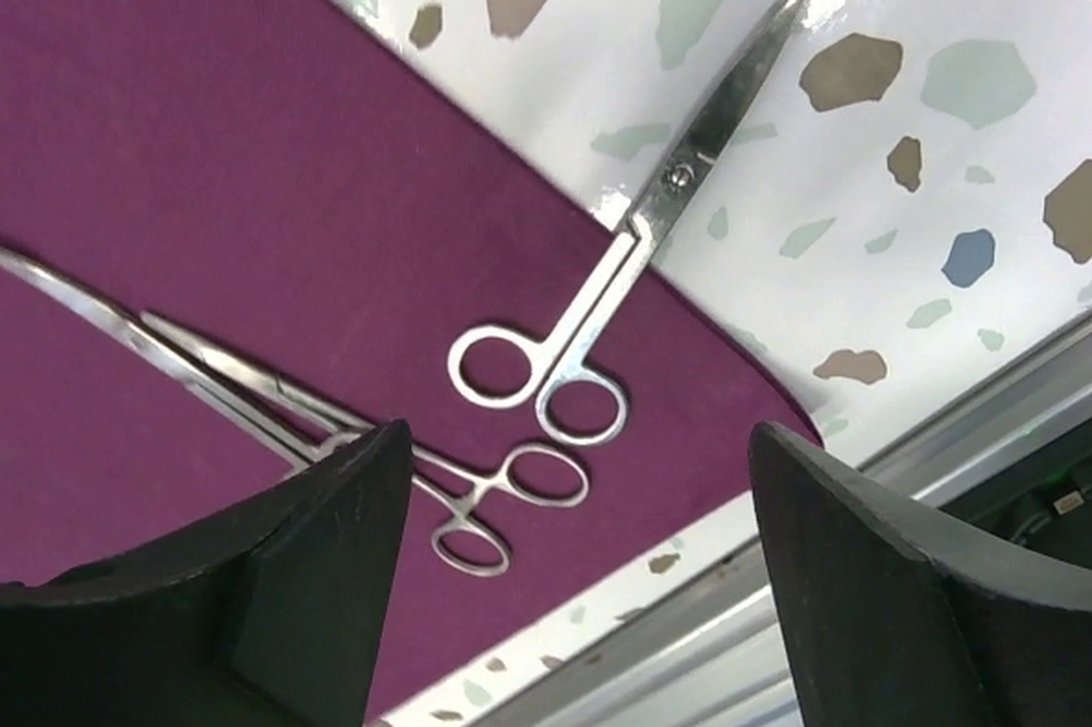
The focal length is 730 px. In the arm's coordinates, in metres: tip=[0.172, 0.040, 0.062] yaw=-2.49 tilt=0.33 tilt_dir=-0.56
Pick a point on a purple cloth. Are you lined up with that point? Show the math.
Purple cloth: at (205, 144)
Spot straight below the gripper: (606, 309)
Gap right in the image ≈ -0.101 m
Gap up in the image ≈ 0.042 m
Image right, in the arm's axes = (cos(yaw), sin(yaw)) = (cos(-2.49), sin(-2.49)) = (-0.795, -0.606)
Image up, in the arm's axes = (-sin(yaw), cos(yaw)) = (0.606, -0.795)
Move = gap right × image right + gap up × image up = -0.101 × (-0.795, -0.606) + 0.042 × (0.606, -0.795) = (0.106, 0.028) m
New position = tip + move = (0.172, 0.040) + (0.106, 0.028) = (0.278, 0.068) m
Length of the move = √(0.106² + 0.028²) = 0.110 m
Lined up (within 0.02 m)? 0.110 ≥ 0.02, so no
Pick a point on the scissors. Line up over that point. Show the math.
Scissors: at (554, 357)
Spot straight below the gripper: (606, 309)
Gap right in the image ≈ -0.014 m
Gap up in the image ≈ -0.017 m
Image right, in the arm's axes = (cos(yaw), sin(yaw)) = (cos(-2.49), sin(-2.49)) = (-0.795, -0.606)
Image up, in the arm's axes = (-sin(yaw), cos(yaw)) = (0.606, -0.795)
Move = gap right × image right + gap up × image up = -0.014 × (-0.795, -0.606) + (-0.017) × (0.606, -0.795) = (0.001, 0.022) m
New position = tip + move = (0.172, 0.040) + (0.001, 0.022) = (0.173, 0.062) m
Length of the move = √(0.001² + 0.022²) = 0.022 m
Already lined up (within 0.02 m)? 0.022 ≥ 0.02, so no
